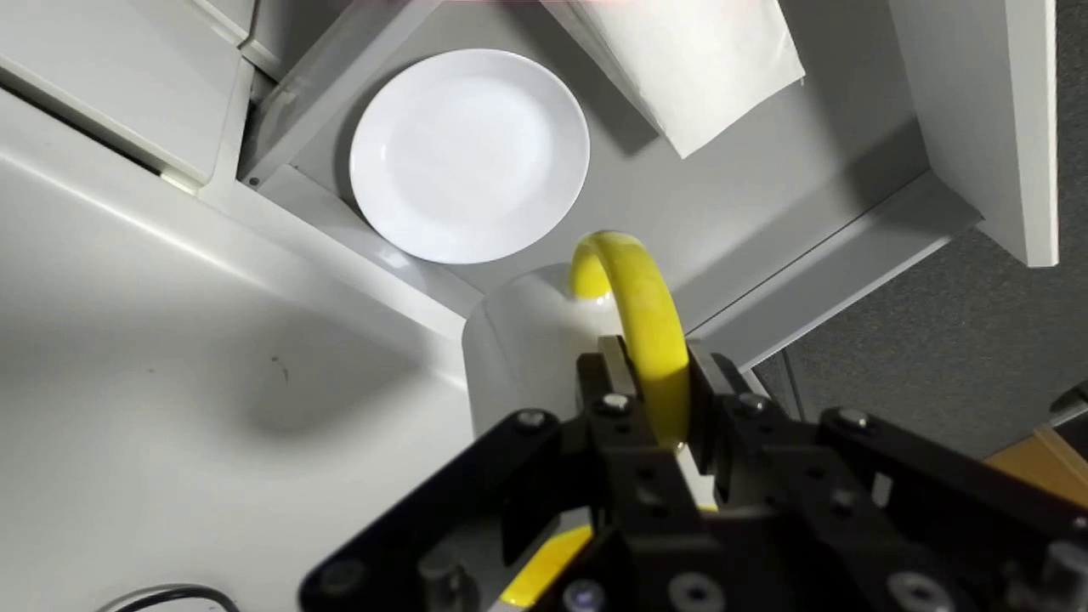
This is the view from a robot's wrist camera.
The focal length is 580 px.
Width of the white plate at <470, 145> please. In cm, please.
18.6 centimeters

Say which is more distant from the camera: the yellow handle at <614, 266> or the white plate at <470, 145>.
The white plate

